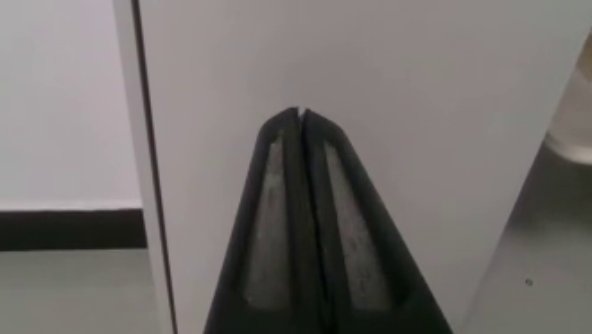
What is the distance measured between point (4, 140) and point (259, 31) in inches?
17.82

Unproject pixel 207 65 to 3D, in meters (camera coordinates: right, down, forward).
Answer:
(-0.043, -0.049, 0.281)

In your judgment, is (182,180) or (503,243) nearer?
(182,180)

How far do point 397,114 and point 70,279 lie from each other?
1.696ft

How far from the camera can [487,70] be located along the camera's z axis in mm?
312

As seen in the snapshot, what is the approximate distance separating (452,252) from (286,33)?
212 mm

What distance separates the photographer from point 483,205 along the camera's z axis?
383 mm

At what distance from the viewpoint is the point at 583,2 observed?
0.960 ft

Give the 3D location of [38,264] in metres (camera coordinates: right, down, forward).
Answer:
(-0.316, 0.119, 0.700)

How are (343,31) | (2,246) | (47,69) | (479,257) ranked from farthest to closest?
(2,246)
(47,69)
(479,257)
(343,31)

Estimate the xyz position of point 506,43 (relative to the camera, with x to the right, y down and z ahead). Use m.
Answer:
(0.105, -0.062, 0.302)

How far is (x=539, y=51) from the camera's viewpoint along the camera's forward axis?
12.12 inches

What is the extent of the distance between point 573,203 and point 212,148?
49.5 centimetres

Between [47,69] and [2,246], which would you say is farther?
[2,246]

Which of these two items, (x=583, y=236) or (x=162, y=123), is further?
(x=583, y=236)

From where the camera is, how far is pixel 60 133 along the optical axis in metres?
0.61

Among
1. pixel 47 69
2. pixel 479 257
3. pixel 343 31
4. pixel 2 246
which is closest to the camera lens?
pixel 343 31

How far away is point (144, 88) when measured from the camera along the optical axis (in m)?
0.28

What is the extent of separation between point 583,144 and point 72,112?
468mm

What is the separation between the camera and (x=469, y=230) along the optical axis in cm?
39.8

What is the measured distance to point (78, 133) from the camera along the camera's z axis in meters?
0.62

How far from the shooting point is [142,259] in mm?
717
